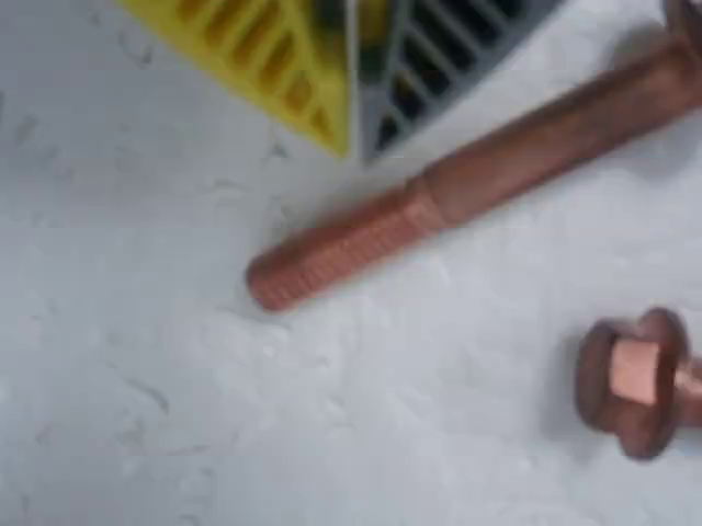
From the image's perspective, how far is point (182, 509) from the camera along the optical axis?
5.62 inches

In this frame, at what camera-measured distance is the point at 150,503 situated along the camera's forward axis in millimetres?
143

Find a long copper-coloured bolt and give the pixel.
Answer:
(440,203)

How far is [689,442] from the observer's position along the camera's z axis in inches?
5.72
